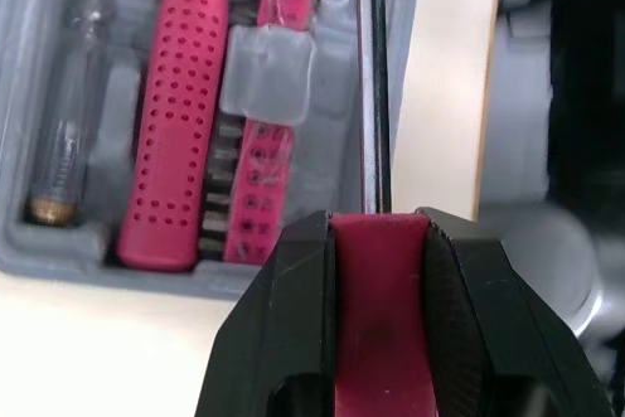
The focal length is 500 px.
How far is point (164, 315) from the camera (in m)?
0.164
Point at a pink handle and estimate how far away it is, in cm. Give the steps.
Position in the image: (161, 219)
Endpoints: (143, 105), (213, 114)
Size in the image = sqrt((213 - 143)**2 + (114 - 105)**2) = 71 px
Actual size ~ 2.1 cm
Depth = focal length * actual size / size in the image = 500 * 2.1 / 71 = 14.8 cm
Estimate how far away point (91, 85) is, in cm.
15.1
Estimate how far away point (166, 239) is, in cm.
15.0
